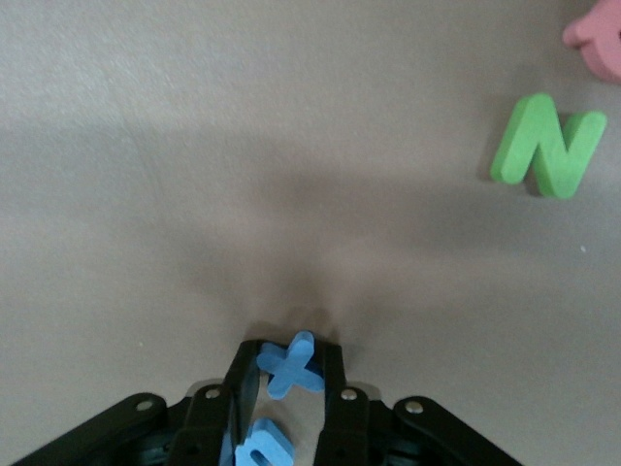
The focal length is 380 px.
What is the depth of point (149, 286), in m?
0.148
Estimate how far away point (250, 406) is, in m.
0.143
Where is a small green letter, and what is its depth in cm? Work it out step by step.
Position in the image: (559, 154)
Edges: (506, 130), (588, 162)
Size in pixels = √((588 − 506)² + (162 − 130)²) = 88 px
Actual size ≈ 3.1 cm
Depth = focal length × actual size / size in pixels = 380 × 3.1 / 88 = 13.4 cm
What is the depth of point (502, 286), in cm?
15.0
